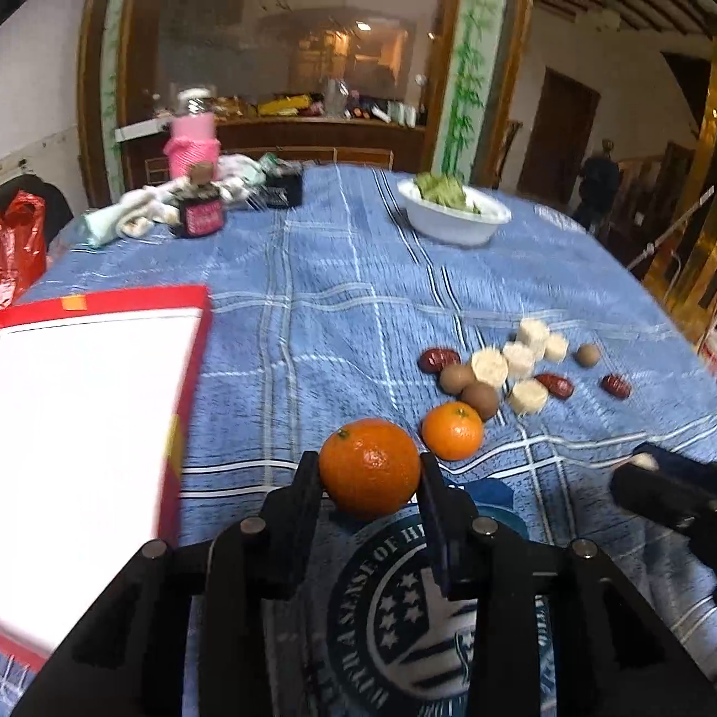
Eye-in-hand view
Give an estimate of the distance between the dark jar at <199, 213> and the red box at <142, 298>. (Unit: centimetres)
16.2cm.
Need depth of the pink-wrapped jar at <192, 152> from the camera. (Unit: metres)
0.361m.
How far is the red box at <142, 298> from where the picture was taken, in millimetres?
220mm.
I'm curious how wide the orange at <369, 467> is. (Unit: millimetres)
32mm.
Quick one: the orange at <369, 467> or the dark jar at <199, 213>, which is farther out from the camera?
The dark jar.
